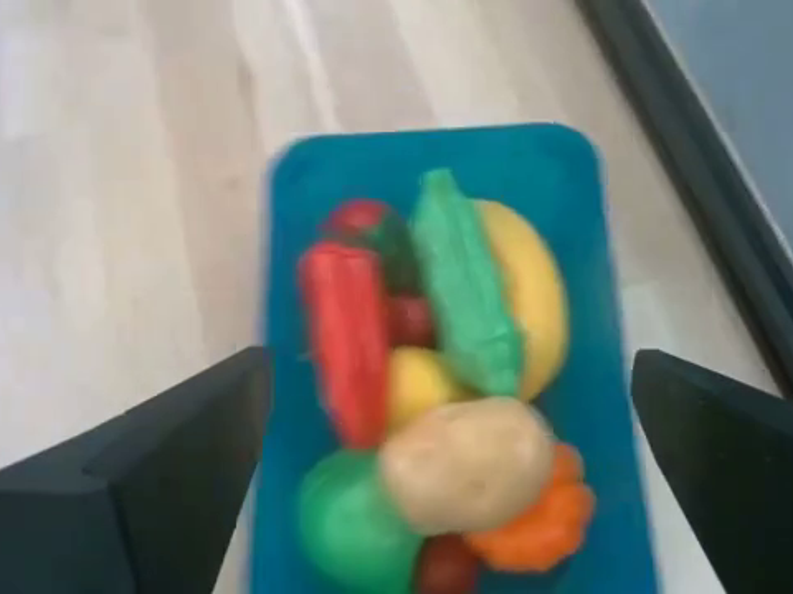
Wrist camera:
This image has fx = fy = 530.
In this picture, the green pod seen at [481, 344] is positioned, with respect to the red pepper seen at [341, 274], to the right.
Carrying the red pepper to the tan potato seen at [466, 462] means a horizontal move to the right in the frame.
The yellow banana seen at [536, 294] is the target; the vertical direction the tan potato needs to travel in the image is up.
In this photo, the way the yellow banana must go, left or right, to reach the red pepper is left.
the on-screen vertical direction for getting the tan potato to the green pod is up
